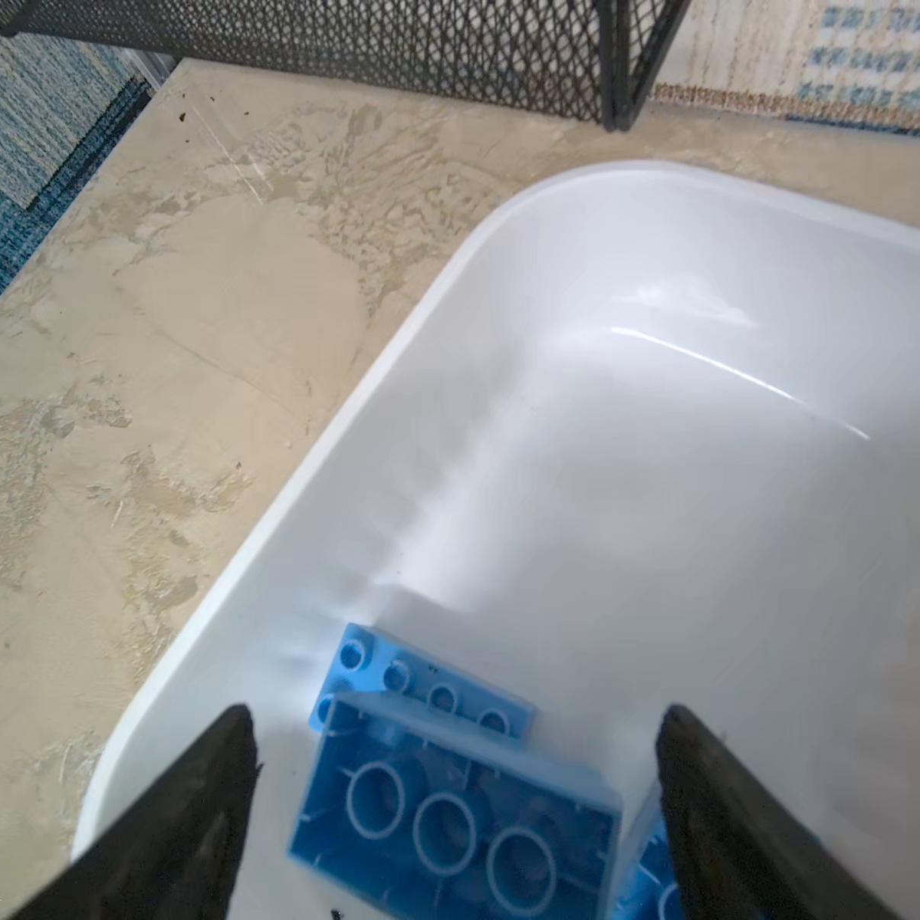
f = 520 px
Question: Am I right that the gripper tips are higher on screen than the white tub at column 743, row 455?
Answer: No

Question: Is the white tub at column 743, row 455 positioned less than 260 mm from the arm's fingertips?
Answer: Yes

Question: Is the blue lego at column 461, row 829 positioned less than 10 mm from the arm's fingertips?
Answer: No

